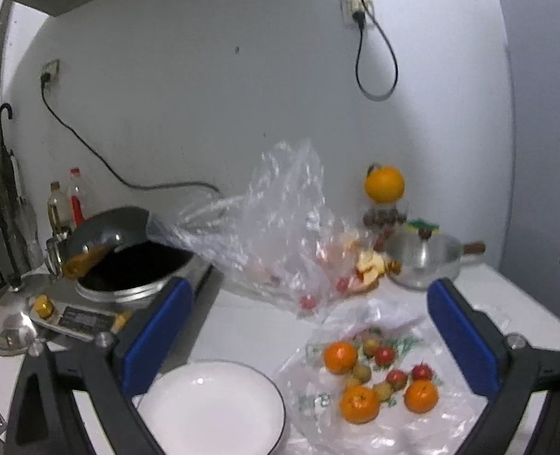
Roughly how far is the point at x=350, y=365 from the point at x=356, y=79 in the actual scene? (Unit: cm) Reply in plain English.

distance from the point at x=350, y=365 to the point at x=356, y=79 is roughly 67 centimeters

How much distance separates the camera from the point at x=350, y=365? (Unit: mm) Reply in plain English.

The point at x=350, y=365 appears at a camera distance of 324 millimeters.

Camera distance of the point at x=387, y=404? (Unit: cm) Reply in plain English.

The point at x=387, y=404 is at a depth of 27 centimeters.

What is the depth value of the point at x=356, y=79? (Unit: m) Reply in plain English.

Along the camera's viewing axis, the point at x=356, y=79 is 0.65 meters out.

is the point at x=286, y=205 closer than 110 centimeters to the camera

Yes

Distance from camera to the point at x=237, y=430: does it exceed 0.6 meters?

No

